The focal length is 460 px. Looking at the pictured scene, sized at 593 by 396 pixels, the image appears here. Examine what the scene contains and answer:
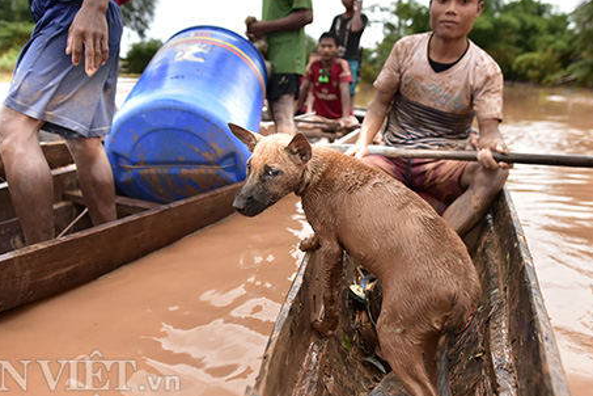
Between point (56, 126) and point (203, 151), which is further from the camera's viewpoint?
point (203, 151)

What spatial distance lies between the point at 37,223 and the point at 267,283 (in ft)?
4.42

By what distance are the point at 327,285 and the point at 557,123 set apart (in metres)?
11.9

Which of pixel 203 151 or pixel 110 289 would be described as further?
pixel 203 151

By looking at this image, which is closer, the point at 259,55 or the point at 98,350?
the point at 98,350

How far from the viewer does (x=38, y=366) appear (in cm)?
204

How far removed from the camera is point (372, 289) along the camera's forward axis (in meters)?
2.13

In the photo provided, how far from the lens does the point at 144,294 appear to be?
268cm

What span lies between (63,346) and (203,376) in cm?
69

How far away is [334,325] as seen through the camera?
1.91 meters

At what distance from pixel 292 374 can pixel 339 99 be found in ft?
20.0

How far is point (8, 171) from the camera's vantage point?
2408 mm

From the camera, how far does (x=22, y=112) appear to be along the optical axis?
2386 millimetres

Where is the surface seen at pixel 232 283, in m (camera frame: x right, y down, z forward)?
(-0.39, 0.52, 2.89)

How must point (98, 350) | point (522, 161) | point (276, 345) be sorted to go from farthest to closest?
point (522, 161), point (98, 350), point (276, 345)

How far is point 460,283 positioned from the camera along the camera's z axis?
145 centimetres

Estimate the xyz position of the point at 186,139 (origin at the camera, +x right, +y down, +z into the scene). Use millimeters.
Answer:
(-826, -442, 3452)

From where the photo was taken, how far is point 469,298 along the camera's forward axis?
1459 millimetres

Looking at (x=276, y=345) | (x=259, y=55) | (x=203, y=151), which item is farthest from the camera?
(x=259, y=55)

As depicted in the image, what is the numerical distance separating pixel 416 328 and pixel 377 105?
6.74 feet

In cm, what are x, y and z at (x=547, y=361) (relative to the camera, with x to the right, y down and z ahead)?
(63, 40, 119)

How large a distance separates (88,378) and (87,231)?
856mm

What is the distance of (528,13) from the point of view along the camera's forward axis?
137 feet
